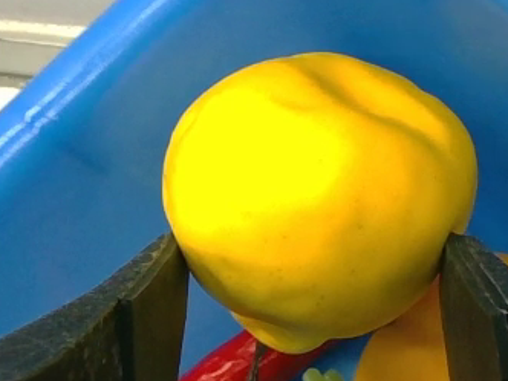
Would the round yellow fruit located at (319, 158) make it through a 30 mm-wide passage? No.
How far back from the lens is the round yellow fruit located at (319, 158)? 124 mm.
